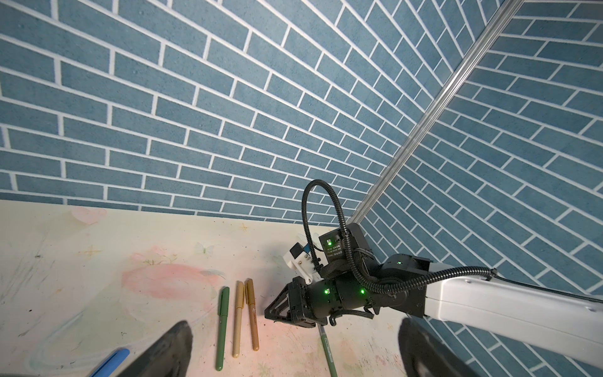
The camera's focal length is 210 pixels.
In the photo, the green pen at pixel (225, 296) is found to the left of the gripper.
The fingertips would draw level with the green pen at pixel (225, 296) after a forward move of 24.8 cm.
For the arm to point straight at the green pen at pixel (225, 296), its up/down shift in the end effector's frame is 25.7 cm down.
